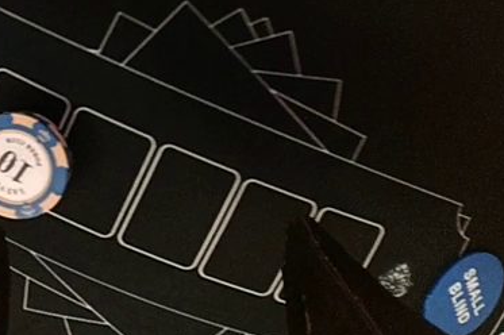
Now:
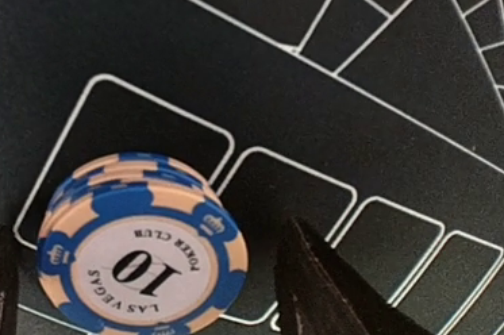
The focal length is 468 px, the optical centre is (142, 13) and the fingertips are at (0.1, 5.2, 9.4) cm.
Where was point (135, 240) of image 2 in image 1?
[7, 145]
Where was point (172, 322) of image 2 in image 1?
[32, 203]
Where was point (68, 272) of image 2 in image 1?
out of view
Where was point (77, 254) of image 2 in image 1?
out of view
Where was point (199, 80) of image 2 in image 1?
[48, 70]
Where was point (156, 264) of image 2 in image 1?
[18, 160]
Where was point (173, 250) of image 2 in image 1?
[26, 151]
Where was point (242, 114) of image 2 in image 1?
[73, 88]
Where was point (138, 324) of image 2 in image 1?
[14, 203]
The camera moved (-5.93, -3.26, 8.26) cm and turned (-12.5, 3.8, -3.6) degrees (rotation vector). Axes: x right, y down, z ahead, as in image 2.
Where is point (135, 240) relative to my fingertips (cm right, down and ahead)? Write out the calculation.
Same point in image 1: (7, 145)
Lens distortion: large, but it mostly cancels out here
With the camera's turn undone = (7, 145) rotated by (12.5, -3.8, 3.6) degrees = (-27, 32)
Disparity in y = 32 − 240 = -208 px
Pixels from centre = 32 − 13 = 19 px
Depth = (focal length × move down − pixels from centre × move ahead) ÷ disparity = (468 × (-3.26) − 19 × 8.26) ÷ (-208) = (-1525.68 − 156.94) ÷ (-208) = -1682.62 ÷ (-208) = 8.1 cm
Right of the camera ≈ -0.1 cm
Down from the camera ≈ 4.3 cm
Offset = (right, down, depth) − fingertips = (-0.1, 4.3, 8.1) − (0.1, 5.2, 9.4) = (-0.2, -0.9, -1.3) cm
If I closed now, would that point be between the fingertips? maybe
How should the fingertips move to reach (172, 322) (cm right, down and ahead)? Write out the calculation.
Same point in image 1: (32, 203)
Lens distortion: too large to triangulate
Estimated depth ≈ 8.1 cm
Right of the camera ≈ 0.6 cm
Down from the camera ≈ 6.3 cm
Offset = (right, down, depth) − fingertips = (0.6, 6.3, 8.1) − (0.1, 5.2, 9.4) = (0.5, 1.1, -1.3) cm
If I closed now, would that point be between the fingertips? yes
